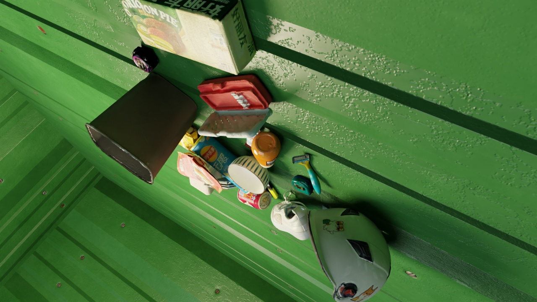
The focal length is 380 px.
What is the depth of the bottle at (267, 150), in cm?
91.3
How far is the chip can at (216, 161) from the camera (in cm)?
111.2
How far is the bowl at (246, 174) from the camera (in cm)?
104.2
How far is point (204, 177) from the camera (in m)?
1.256
